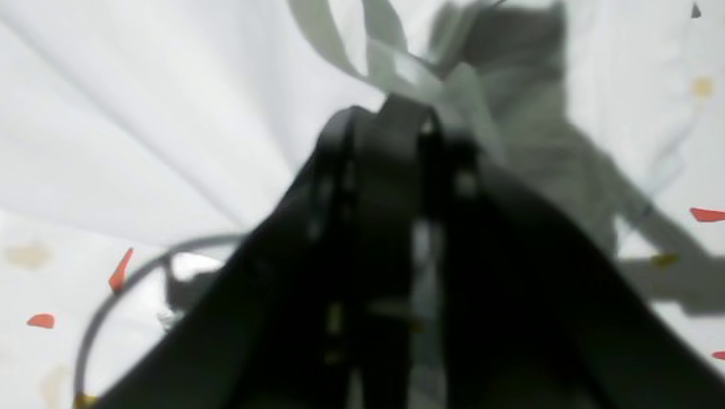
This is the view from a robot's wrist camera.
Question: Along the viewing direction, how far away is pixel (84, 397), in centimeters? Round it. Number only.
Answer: 22

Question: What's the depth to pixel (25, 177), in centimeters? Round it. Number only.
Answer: 22

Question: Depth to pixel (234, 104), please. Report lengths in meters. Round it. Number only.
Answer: 0.21

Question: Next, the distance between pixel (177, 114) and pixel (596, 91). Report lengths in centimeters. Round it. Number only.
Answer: 13

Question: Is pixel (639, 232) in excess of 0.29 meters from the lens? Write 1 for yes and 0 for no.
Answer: 0

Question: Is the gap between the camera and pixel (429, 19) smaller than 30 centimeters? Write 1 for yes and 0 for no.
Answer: 1

